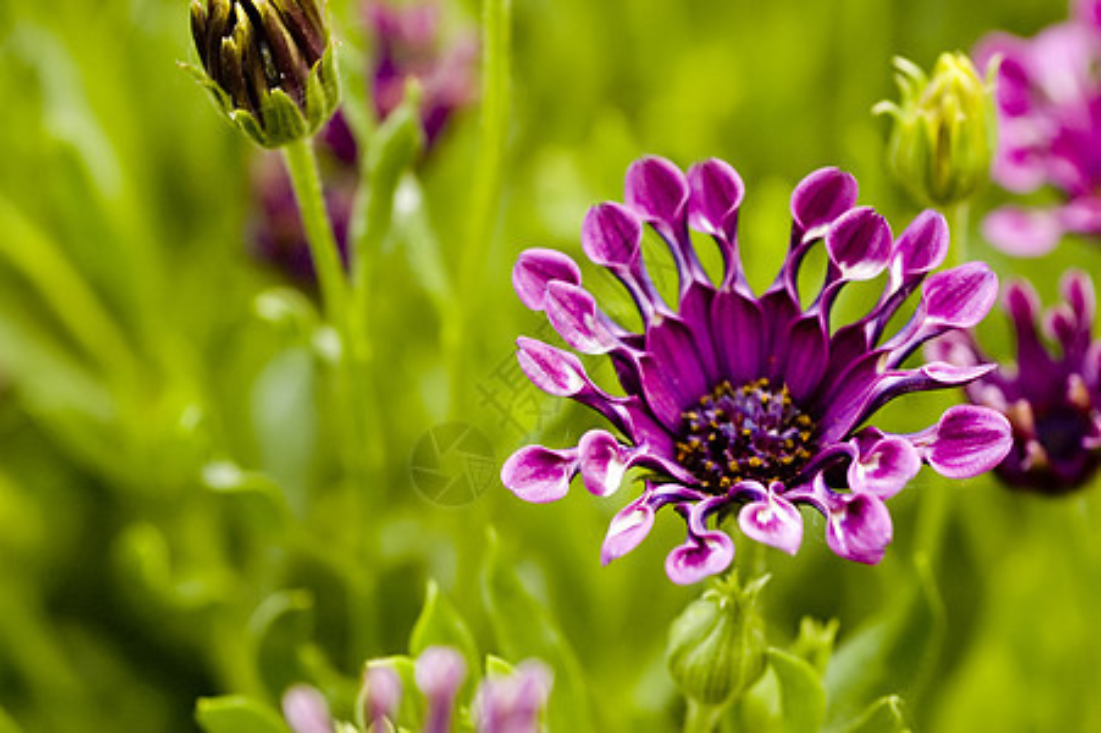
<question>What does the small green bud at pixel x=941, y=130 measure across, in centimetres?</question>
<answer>1.3 cm</answer>
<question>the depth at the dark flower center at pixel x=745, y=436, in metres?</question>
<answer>0.240 m</answer>
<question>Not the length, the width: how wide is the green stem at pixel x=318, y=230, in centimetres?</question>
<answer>0.3 cm</answer>
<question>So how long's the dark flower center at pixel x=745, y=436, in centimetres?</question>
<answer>1.5 cm</answer>
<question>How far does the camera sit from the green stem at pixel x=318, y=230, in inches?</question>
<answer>9.8 in</answer>
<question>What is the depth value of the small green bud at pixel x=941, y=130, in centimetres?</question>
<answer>24.7 cm</answer>
